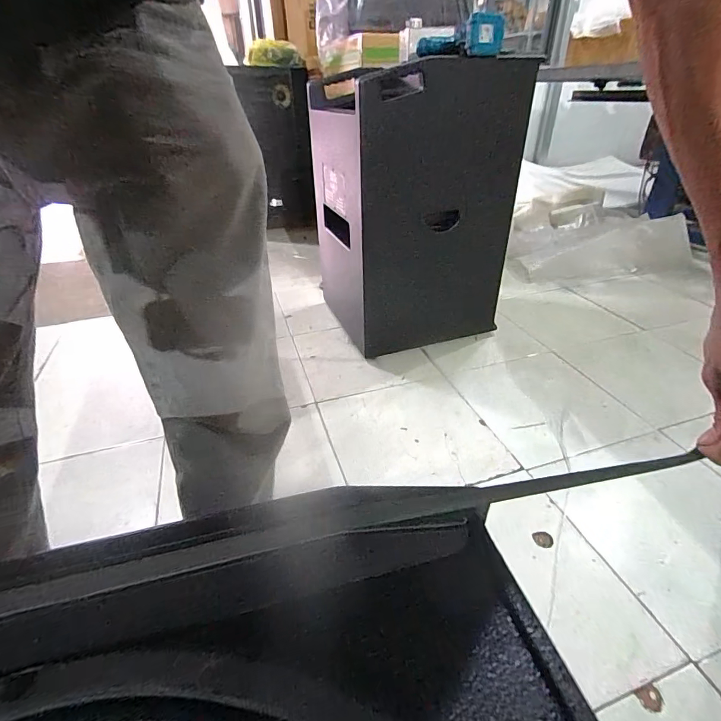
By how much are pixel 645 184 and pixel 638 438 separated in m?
1.883

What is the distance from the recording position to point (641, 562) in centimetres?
75.0

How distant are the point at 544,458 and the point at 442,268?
2.011 feet

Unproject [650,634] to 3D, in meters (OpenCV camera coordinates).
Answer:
(0.472, 0.446, 0.661)

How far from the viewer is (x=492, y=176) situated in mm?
1139

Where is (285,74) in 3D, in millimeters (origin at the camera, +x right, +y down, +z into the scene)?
(-387, -1483, 2107)

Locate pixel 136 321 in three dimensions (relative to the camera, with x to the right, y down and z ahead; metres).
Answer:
(-0.234, -0.041, 0.424)

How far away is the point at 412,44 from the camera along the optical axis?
1.084m

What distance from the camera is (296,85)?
2.103 metres

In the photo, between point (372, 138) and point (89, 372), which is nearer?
point (372, 138)

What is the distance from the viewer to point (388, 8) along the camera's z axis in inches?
62.26

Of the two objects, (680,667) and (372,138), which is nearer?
(680,667)

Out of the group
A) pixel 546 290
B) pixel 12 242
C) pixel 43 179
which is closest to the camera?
pixel 43 179

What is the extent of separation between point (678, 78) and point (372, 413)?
36.87 inches

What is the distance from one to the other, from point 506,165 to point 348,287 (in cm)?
56.9

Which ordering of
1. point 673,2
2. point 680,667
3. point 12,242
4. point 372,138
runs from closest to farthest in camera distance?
point 673,2
point 12,242
point 680,667
point 372,138

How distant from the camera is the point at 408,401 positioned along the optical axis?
116.2 cm

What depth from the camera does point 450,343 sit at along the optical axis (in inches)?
53.94

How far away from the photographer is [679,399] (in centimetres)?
116.5

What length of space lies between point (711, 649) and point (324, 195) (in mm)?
1375

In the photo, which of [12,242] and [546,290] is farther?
[546,290]

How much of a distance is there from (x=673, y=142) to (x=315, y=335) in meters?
1.210

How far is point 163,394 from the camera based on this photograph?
46.9 cm
